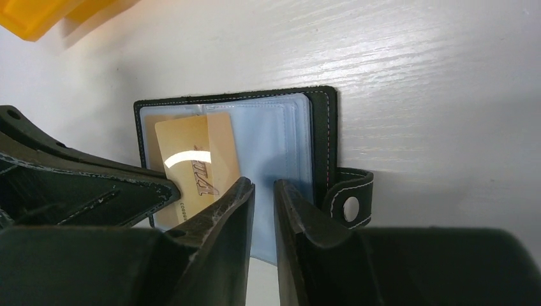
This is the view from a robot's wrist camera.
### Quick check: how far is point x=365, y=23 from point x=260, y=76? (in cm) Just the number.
6.1

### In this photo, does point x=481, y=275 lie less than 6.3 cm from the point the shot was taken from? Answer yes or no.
yes

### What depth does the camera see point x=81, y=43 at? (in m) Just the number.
0.249

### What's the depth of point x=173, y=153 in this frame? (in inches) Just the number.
7.4

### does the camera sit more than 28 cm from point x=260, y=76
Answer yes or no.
no

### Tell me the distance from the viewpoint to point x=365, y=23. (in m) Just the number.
0.126

